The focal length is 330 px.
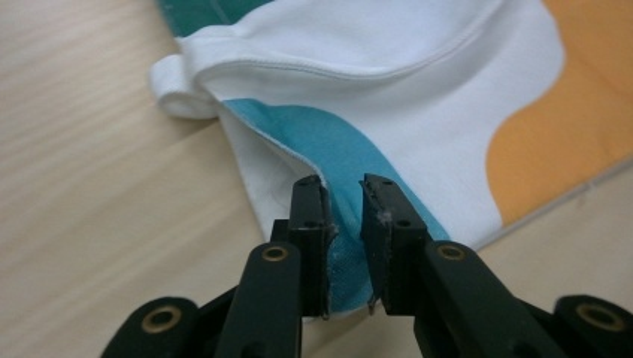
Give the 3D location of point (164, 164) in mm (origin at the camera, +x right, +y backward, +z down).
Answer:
(-64, -136, -6)

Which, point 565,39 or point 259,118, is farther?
point 565,39

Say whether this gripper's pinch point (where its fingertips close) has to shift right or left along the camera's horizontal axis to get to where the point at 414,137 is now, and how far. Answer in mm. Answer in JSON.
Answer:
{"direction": "right", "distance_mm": 35}

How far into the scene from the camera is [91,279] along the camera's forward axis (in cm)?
11.3

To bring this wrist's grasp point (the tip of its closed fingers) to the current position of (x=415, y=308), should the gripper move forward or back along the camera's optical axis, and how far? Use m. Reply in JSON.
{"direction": "back", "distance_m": 0.036}

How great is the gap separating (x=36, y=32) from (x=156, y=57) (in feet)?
0.214

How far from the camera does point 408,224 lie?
0.078 metres

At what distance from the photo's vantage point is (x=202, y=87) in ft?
0.415

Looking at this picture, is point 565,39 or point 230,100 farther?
point 565,39

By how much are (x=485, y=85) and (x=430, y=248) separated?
134mm

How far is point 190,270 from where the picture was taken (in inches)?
4.58

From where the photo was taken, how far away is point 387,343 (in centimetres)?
10.1

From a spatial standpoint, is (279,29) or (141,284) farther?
(279,29)

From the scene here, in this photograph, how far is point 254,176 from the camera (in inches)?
4.85

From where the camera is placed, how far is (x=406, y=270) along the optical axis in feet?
0.253

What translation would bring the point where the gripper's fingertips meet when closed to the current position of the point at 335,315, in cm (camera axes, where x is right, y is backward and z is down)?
(-0.4, 2.0, 3.2)

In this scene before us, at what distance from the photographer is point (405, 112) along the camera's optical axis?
15.9 cm

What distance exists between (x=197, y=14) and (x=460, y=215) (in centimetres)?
16.6

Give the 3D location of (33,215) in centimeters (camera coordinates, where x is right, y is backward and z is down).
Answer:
(-10.8, -12.3, 1.4)

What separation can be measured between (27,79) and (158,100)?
76mm

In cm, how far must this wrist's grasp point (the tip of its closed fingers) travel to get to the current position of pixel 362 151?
3.0

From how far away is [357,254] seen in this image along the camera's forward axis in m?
0.097

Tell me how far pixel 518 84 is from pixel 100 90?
8.32 inches

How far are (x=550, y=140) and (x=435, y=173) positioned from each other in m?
0.068

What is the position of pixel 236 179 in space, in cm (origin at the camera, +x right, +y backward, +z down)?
(-3.1, -12.4, 0.0)
